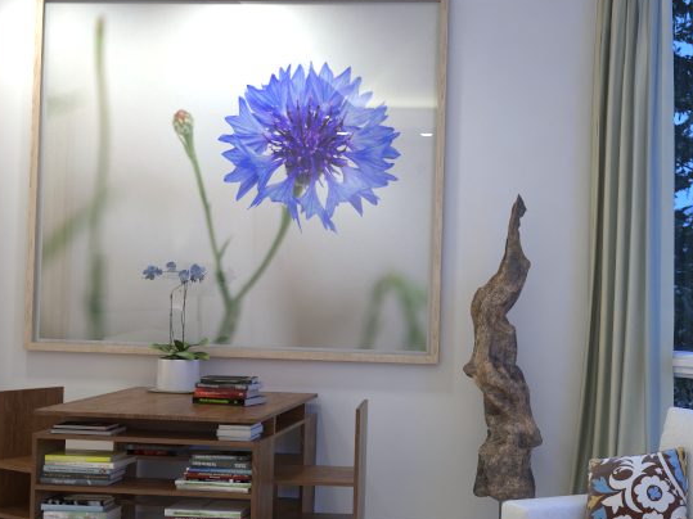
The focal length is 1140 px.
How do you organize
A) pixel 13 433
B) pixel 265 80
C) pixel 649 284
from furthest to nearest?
pixel 265 80, pixel 13 433, pixel 649 284

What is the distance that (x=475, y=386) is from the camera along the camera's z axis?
442 centimetres

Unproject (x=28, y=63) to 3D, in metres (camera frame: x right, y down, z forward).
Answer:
(-1.29, -0.80, 4.80)

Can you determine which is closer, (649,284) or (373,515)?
(649,284)

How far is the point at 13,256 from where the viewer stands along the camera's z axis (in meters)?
4.79

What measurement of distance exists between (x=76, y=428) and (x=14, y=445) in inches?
25.2

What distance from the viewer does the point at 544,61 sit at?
4412 mm

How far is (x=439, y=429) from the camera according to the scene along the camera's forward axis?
14.6 feet

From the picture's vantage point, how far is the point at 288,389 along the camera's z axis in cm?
456

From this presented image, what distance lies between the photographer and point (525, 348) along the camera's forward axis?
4.39m

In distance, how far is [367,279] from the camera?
4.51 metres

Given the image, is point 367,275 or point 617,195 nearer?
point 617,195

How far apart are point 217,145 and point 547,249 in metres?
1.38

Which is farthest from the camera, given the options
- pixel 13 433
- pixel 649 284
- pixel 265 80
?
pixel 265 80

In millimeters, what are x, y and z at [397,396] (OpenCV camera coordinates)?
(204, 539, 4479)

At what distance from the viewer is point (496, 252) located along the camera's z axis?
443 cm

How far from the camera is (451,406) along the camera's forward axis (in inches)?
175

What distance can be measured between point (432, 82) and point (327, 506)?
1726 millimetres

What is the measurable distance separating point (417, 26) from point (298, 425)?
1650 millimetres

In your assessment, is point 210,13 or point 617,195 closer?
point 617,195

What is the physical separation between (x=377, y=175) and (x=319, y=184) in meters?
0.23

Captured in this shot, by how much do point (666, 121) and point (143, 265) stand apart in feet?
7.00

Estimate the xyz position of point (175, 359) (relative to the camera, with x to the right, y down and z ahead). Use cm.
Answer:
(-65, 38, 444)
